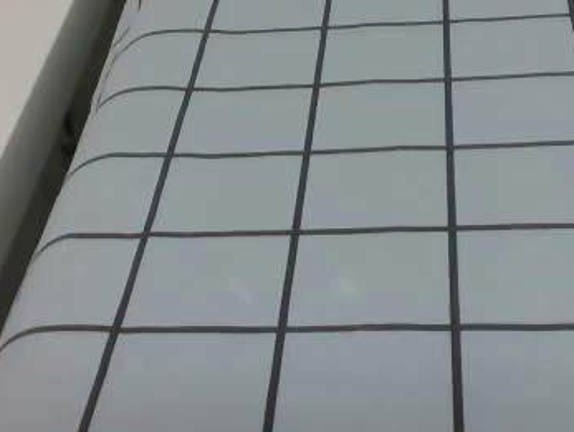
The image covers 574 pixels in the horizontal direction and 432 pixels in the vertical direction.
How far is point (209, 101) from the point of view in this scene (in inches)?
14.00

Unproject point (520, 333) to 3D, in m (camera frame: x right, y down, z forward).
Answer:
(0.060, 0.030, 0.259)

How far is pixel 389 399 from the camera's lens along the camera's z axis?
0.25 meters

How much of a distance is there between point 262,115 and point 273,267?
7.6cm

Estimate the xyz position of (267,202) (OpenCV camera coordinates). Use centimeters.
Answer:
(-0.6, -0.4, 31.0)

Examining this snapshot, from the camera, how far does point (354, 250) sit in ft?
0.95

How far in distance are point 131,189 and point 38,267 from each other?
3.9 centimetres

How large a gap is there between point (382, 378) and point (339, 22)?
177 mm

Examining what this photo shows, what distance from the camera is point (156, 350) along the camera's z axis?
0.887ft

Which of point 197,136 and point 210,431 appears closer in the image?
point 210,431

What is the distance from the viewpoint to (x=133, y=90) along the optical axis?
0.37 metres

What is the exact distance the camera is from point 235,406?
25.3 centimetres

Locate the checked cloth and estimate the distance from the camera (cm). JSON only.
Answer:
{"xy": [363, 120], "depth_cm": 33.8}

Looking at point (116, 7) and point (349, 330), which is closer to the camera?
point (349, 330)

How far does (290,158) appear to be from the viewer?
326 millimetres

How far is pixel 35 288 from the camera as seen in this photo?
296mm

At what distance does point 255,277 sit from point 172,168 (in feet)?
0.20

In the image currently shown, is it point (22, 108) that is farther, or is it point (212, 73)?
point (22, 108)
